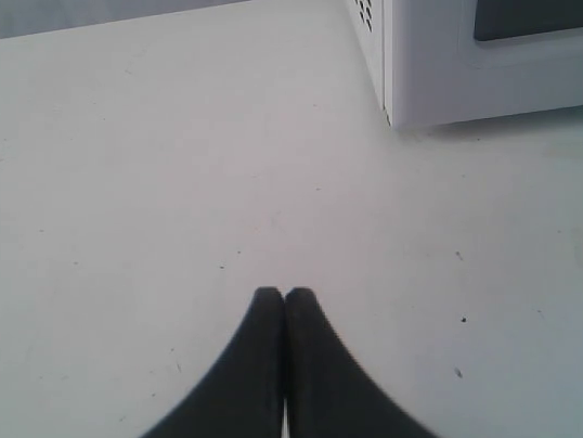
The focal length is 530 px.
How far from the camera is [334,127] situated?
0.471 m

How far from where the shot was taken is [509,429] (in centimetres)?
25.7

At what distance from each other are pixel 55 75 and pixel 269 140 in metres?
0.315

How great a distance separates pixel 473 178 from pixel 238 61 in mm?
302

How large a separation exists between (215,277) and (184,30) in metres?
0.426

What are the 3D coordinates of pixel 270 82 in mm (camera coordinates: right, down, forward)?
(-22, -140, 542)

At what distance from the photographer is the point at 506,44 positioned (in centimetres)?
39.3

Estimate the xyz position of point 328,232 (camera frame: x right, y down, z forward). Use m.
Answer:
(0.026, 0.009, 0.372)

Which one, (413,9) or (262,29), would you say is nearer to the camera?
(413,9)

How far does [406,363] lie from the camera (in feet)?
0.943

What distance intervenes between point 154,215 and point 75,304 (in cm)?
9.0

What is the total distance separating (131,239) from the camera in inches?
15.39

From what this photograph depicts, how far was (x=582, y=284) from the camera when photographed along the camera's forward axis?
1.046 ft

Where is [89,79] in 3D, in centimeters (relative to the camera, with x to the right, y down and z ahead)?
(-23.1, -15.9, 59.8)

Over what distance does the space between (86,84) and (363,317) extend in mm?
440

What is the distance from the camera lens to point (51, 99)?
0.576 metres

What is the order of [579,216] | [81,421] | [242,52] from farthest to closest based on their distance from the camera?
[242,52] → [579,216] → [81,421]

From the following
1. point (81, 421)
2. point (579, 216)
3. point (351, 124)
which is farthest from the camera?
point (351, 124)

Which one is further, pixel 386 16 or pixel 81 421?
pixel 386 16

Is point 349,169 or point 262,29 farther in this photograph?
point 262,29

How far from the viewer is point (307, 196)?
15.92 inches

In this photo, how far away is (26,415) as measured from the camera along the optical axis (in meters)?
0.287

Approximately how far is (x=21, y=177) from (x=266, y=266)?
10.35 inches
